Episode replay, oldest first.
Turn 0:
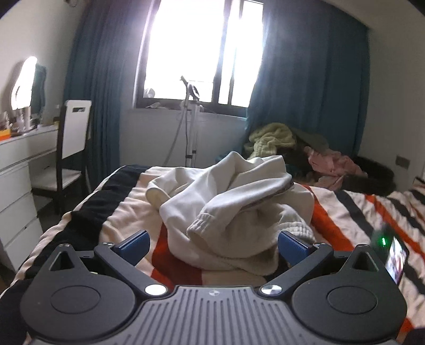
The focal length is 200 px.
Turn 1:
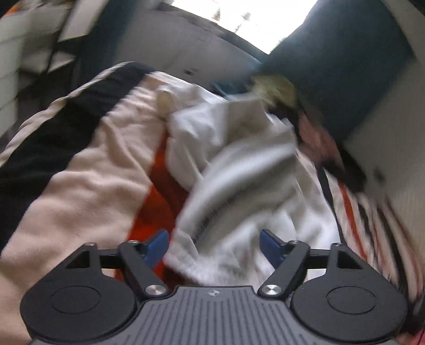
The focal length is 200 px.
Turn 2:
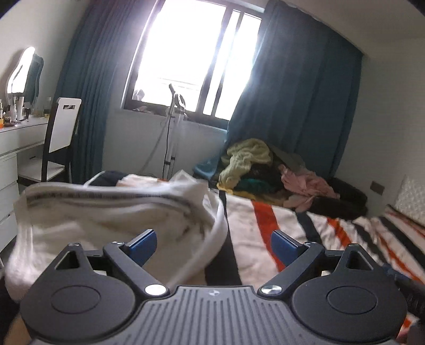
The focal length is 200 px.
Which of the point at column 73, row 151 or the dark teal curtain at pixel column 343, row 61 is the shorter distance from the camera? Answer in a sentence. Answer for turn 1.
Pretty sure it's the point at column 73, row 151.

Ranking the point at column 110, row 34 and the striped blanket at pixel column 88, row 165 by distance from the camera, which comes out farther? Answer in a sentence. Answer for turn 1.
That's the point at column 110, row 34.

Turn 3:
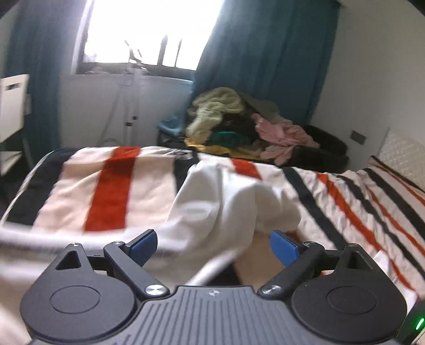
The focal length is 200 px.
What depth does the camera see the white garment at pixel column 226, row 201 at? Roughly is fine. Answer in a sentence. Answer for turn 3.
The camera is 0.4 m from the white garment at pixel column 226, row 201.

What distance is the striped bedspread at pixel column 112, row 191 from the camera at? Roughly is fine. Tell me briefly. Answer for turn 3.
0.4 m from the camera.

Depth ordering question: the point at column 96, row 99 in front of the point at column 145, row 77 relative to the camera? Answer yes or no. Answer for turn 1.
yes

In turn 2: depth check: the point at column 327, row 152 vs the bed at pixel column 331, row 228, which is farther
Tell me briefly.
Probably the point at column 327, row 152.

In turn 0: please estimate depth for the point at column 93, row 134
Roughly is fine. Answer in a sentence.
It's roughly 1.6 m from the lens.

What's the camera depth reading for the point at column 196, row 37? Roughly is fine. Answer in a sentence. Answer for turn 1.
Its depth is about 1.3 m.

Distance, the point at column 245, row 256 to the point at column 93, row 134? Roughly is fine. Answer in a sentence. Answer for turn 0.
That's roughly 1.8 m.

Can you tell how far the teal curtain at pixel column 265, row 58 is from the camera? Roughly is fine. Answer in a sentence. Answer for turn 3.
It's 1.5 m away.

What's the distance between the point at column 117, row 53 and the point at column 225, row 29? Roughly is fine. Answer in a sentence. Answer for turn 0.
It's about 1.1 m.

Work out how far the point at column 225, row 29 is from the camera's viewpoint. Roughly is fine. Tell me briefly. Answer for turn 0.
Roughly 1.5 m from the viewpoint.

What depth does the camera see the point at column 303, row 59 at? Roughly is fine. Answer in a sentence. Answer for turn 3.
I'd say 1.6 m.

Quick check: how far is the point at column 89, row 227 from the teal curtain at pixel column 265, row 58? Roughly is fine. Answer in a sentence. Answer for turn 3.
I get 1.8 m.

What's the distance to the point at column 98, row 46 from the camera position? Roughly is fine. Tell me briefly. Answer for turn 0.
Roughly 1.3 m from the viewpoint.

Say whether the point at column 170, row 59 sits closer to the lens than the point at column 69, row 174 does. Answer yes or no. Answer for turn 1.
no

